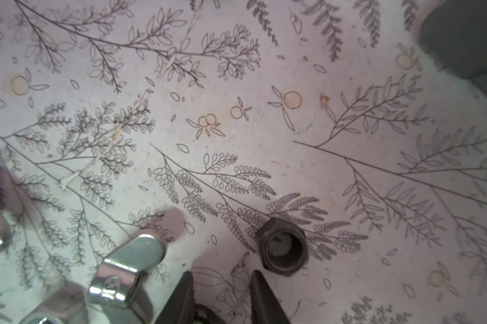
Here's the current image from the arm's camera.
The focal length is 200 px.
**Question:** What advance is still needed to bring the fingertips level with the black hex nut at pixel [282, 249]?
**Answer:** 0.8 centimetres

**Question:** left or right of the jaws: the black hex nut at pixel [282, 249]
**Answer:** right

